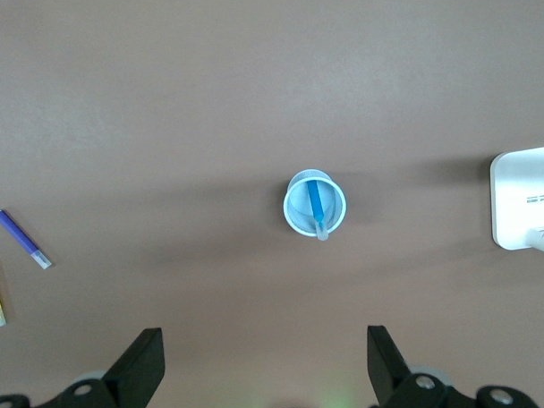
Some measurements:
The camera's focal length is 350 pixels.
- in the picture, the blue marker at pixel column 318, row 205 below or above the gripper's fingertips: above
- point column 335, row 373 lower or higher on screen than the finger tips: lower
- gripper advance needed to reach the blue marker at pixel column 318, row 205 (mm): 403
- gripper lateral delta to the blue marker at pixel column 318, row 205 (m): right: 0.062
